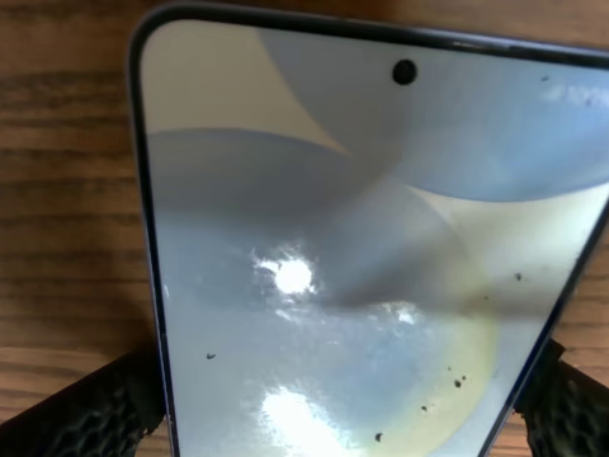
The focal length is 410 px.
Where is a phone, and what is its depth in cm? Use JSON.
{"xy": [387, 166], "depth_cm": 6.5}
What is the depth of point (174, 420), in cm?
9.7
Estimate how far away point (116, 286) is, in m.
0.08
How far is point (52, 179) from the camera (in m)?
0.07
